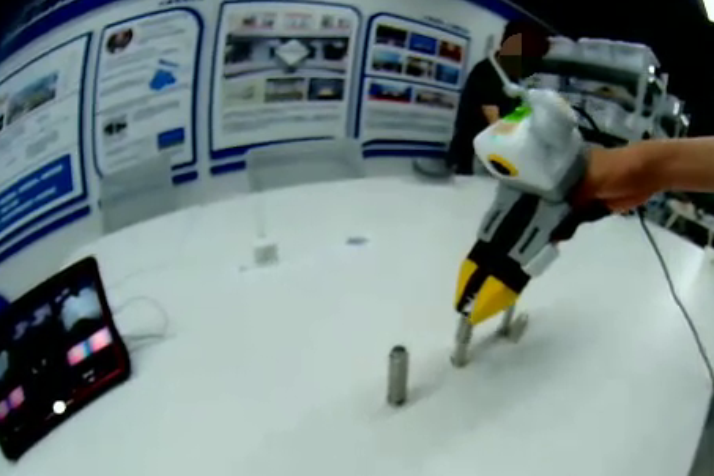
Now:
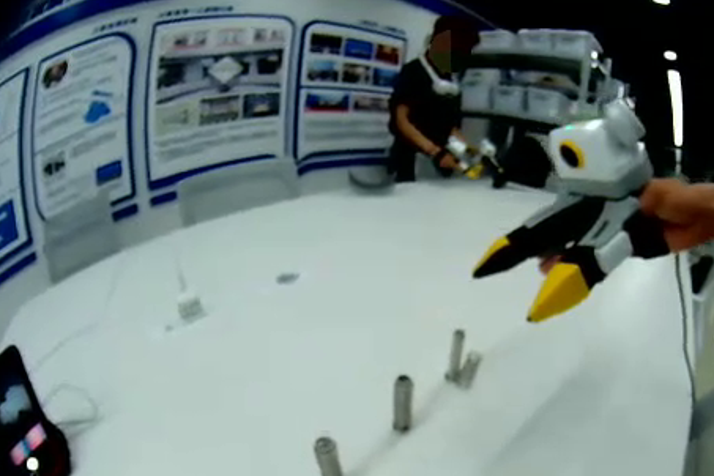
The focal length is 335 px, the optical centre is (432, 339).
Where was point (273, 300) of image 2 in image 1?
[343, 258]
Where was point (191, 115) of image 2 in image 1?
[256, 92]
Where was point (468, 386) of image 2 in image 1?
[517, 341]
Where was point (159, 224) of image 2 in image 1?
[219, 191]
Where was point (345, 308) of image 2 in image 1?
[412, 270]
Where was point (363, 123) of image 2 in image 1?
[424, 116]
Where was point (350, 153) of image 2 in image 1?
[411, 144]
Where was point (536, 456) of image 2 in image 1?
[572, 402]
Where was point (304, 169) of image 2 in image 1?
[367, 154]
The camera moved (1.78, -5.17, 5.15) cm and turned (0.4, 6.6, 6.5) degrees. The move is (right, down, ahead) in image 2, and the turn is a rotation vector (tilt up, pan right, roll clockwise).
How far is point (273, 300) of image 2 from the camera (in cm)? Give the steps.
In image 1: (343, 258)
Lens distortion: too large to triangulate
Depth by eye ≈ 44.2 cm
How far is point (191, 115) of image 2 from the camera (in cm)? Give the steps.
In image 1: (256, 92)
Lens distortion: too large to triangulate
Depth by eye ≈ 120.1 cm
